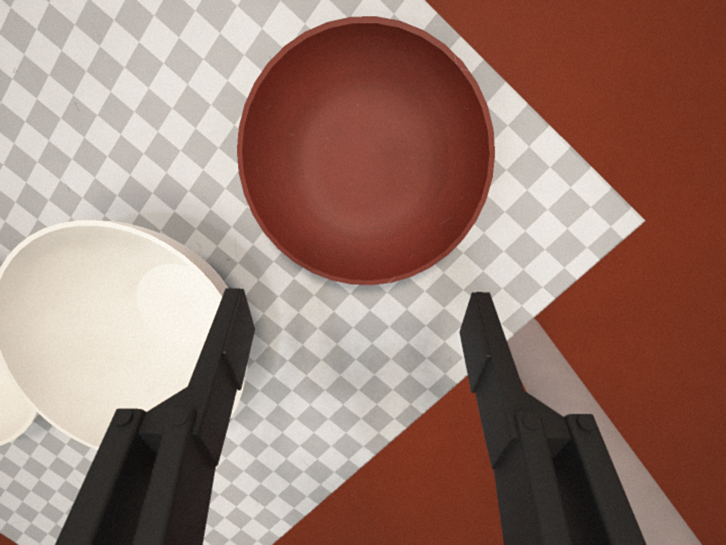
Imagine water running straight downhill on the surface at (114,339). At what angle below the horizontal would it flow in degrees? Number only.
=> 50
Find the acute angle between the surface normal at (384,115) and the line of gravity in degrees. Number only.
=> 0
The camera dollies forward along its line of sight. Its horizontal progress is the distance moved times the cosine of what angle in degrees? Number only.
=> 71
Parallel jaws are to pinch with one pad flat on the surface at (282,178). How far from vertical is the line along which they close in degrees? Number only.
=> 35
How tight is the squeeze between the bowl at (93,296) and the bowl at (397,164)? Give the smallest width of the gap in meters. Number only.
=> 0.036
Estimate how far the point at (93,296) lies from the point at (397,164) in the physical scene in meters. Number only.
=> 0.220
